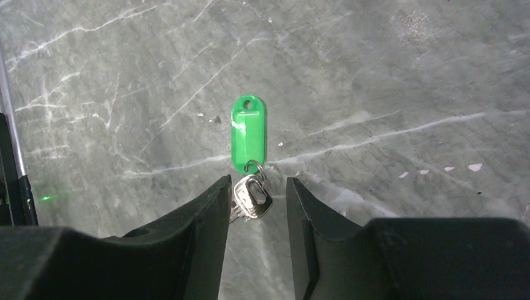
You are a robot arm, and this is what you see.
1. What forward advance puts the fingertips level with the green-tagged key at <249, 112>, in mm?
Looks like 42 mm.
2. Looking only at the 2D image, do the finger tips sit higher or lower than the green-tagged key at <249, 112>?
The finger tips are lower in the 2D image.
